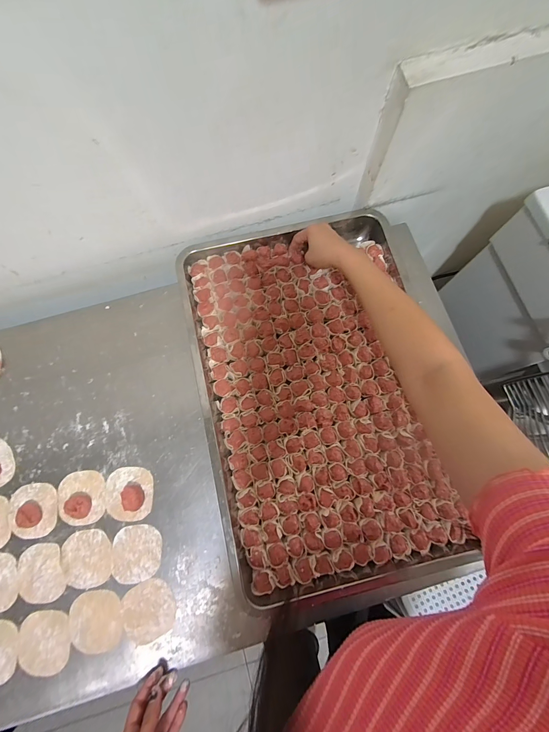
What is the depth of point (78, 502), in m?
0.482
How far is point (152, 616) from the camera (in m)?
0.460
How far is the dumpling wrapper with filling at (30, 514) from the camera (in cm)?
49.3
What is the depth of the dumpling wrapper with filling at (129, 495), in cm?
49.3
